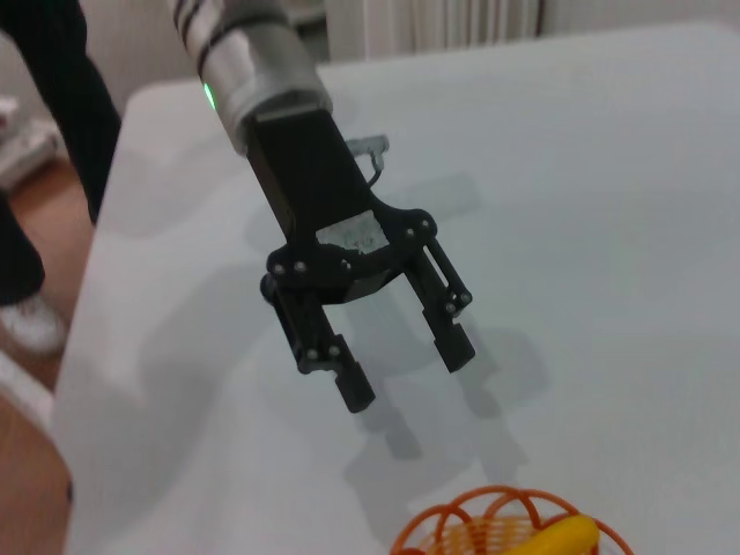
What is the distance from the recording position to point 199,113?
0.615 m

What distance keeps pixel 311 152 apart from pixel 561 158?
0.878ft

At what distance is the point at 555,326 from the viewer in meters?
0.423

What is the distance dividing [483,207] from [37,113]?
1.755m

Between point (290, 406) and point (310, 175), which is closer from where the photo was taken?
point (310, 175)

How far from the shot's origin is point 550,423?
1.237ft

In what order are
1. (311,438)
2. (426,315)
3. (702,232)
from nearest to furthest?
(426,315), (311,438), (702,232)

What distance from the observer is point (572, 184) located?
513 mm

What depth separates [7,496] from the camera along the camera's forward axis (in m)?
1.098

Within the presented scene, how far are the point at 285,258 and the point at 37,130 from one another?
1.778 metres

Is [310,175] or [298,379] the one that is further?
[298,379]

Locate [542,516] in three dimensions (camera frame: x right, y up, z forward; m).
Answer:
(0.079, -0.114, 0.339)

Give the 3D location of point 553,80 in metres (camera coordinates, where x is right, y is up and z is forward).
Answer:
(0.152, 0.172, 0.611)

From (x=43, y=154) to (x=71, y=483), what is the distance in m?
1.639

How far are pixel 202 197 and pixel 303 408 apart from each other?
0.703ft

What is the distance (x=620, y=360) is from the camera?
0.403 meters

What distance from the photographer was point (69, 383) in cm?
41.9

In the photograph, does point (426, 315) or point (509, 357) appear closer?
point (426, 315)

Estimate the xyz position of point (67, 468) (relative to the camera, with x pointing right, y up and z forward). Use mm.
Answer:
(-166, -102, 379)

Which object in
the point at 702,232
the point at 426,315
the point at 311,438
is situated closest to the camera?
the point at 426,315

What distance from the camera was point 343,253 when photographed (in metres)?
0.309

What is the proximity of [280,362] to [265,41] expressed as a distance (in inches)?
7.20

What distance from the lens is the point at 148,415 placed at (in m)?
0.399
